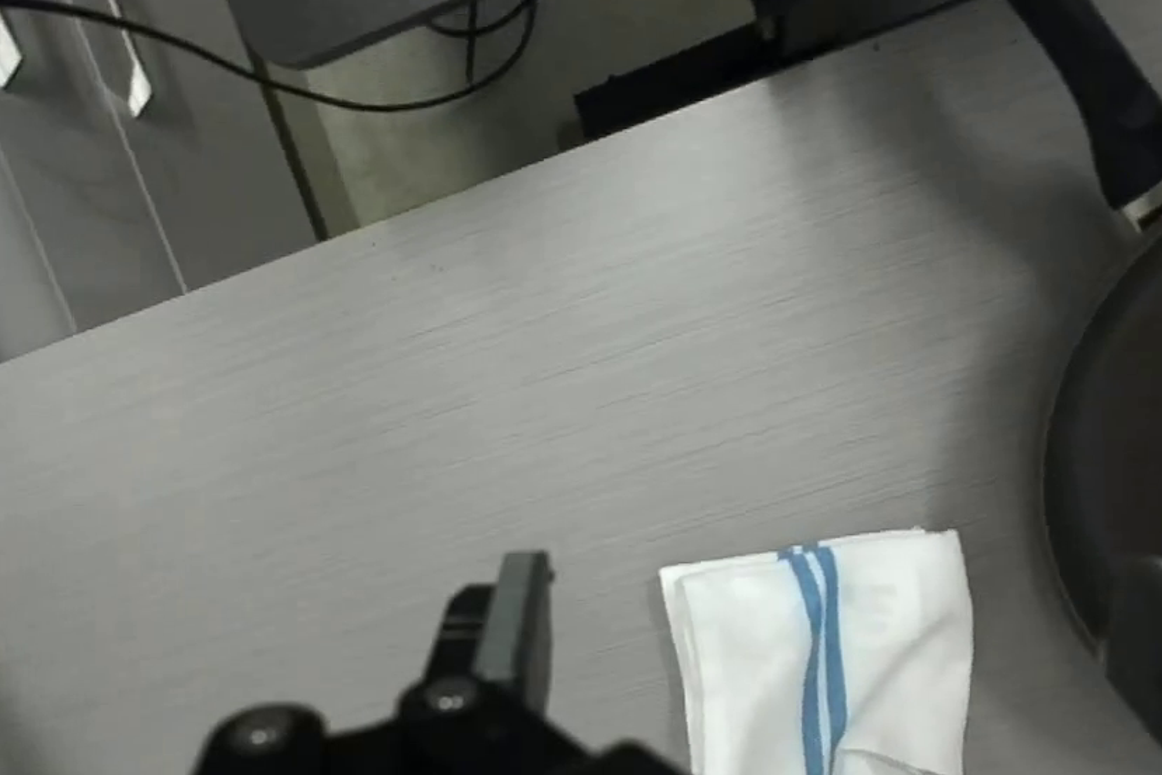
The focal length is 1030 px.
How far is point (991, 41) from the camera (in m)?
0.52
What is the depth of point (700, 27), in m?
1.49
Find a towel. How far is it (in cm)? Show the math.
Pixel: (817, 627)
Endpoints: (684, 703), (971, 655)
Size in pixels = sqrt((971 - 684)^2 + (703 - 655)^2) = 291 px
Physical size ≈ 16.5 cm
Depth = focal length * physical size / size in pixels = 1030 * 16.5 / 291 = 58.4 cm
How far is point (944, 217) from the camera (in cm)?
53.7
